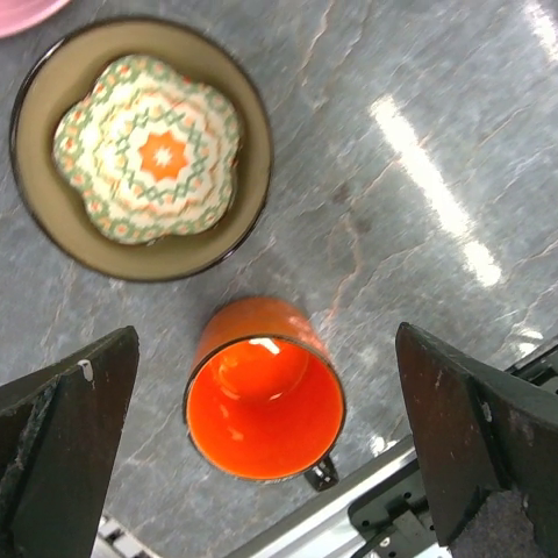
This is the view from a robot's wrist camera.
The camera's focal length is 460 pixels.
**Question:** If this image were displayed mirrored, would the brown bowl at (68,70) show up on the left or right half?
**Answer:** right

**Question:** The brown bowl at (68,70) sits toward which compass direction, east or west, if this photo was taken with the camera level and looking south?
**Answer:** east

